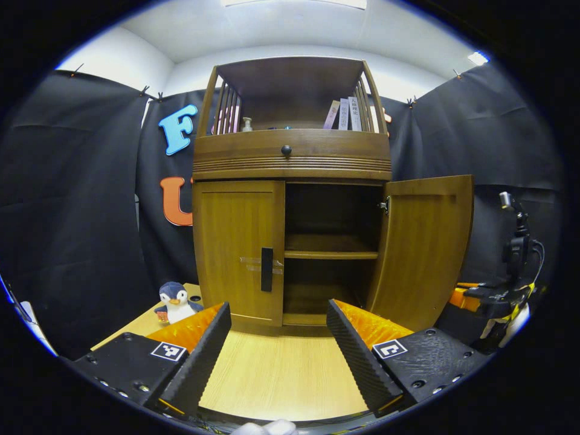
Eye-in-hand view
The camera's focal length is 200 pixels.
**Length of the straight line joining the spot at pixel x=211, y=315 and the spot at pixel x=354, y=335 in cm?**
9.9

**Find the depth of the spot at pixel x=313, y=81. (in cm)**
59.2

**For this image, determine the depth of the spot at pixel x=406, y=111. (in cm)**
86.1

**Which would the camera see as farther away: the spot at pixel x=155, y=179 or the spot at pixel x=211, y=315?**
spot at pixel x=155, y=179

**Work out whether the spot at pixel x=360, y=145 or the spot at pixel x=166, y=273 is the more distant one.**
spot at pixel x=166, y=273

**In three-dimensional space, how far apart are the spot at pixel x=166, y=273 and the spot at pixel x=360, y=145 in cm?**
115.7

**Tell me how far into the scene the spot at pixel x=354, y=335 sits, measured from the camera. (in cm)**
9.1

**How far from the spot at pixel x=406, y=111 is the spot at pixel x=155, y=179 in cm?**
152.9

